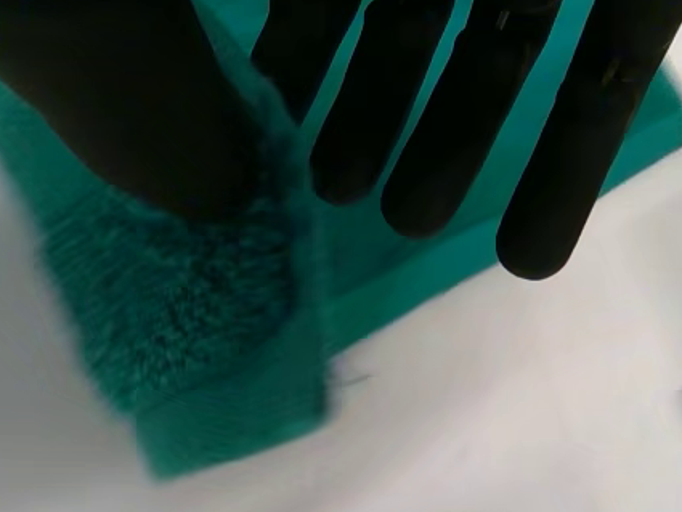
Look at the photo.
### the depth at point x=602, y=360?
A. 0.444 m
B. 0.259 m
B. 0.259 m

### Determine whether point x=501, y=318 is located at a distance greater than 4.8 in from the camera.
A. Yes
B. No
A. Yes

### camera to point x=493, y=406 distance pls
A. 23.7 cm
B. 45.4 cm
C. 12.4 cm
A. 23.7 cm

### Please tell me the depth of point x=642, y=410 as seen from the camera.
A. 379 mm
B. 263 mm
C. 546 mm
B. 263 mm

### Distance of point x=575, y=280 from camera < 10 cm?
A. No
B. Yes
A. No

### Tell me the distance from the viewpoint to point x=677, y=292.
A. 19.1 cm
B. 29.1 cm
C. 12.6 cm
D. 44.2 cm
B. 29.1 cm

